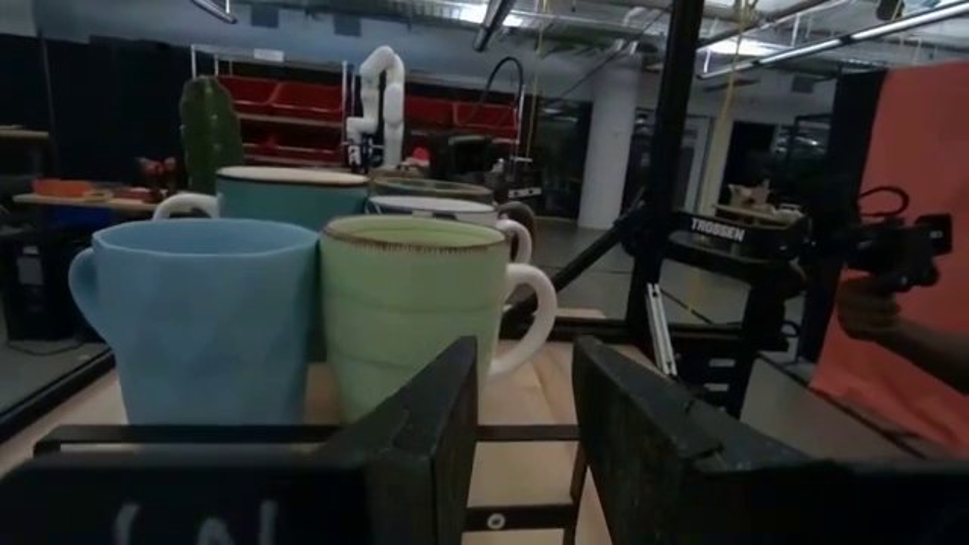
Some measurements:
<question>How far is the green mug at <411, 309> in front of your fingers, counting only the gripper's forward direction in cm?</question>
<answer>8.8 cm</answer>
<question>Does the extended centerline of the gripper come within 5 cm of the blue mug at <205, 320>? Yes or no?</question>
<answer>no</answer>
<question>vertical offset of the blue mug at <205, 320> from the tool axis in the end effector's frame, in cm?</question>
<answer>down by 2.4 cm</answer>
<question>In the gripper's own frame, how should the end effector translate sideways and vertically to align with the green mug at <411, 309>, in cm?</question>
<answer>left by 4.2 cm / down by 2.6 cm</answer>
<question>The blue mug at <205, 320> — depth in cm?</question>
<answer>18.8 cm</answer>
